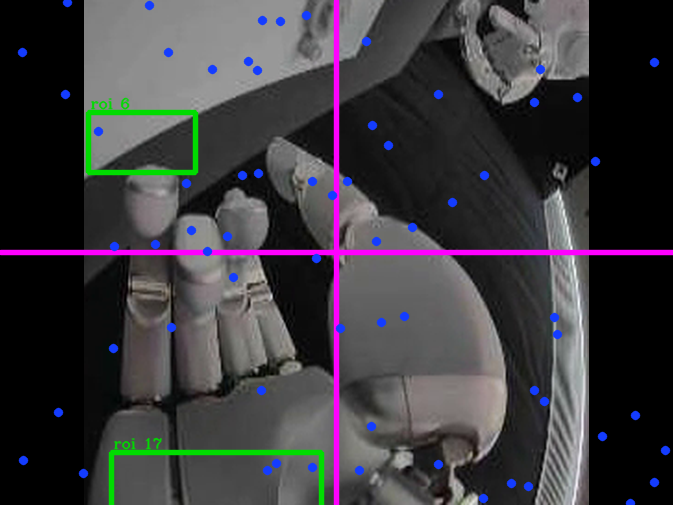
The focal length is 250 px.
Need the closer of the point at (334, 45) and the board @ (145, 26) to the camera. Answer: The board @ (145, 26)
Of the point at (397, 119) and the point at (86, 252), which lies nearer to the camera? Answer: The point at (86, 252)
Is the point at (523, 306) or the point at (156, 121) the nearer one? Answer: The point at (156, 121)
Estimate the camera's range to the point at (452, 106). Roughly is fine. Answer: About 162 cm
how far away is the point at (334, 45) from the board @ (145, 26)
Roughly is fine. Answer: About 24 cm
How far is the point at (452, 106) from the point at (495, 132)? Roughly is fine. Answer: About 40 cm
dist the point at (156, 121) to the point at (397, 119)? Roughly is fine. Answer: About 153 cm
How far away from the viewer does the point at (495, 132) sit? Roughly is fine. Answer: About 165 cm
